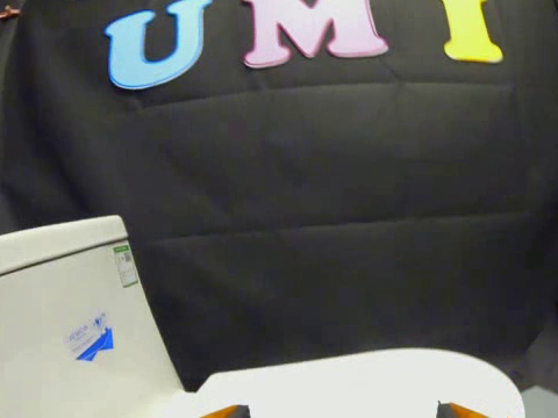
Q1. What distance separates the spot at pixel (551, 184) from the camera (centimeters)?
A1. Maybe 80.9 cm.

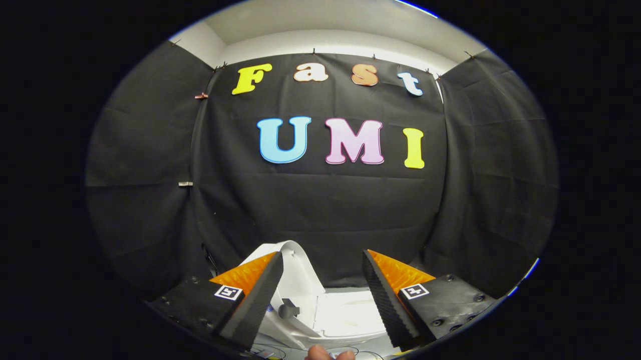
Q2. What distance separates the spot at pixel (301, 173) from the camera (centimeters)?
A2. Maybe 89.6 cm.

